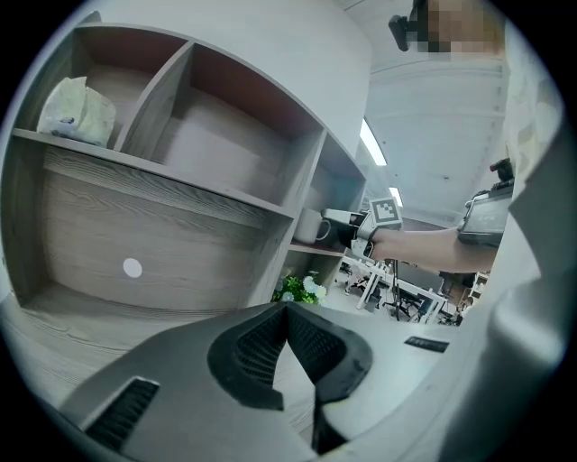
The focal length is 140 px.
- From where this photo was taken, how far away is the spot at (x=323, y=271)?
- 48.9 centimeters
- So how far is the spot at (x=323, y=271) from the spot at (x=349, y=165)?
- 37.6 centimeters
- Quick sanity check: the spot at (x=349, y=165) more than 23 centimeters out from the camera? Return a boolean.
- true
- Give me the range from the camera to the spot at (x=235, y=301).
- 38.9 centimeters
